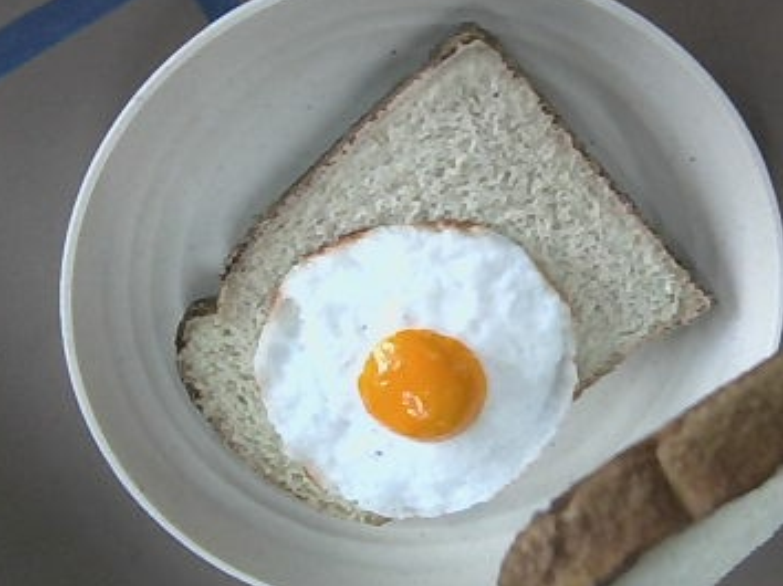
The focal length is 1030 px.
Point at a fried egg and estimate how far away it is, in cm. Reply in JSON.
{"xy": [421, 383], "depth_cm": 28.2}
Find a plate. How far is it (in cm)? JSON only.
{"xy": [149, 222], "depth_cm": 27.2}
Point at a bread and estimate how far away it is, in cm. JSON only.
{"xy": [733, 485], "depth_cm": 15.3}
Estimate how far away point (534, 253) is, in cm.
28.5
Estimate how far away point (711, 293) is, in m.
0.30
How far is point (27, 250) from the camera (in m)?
0.29
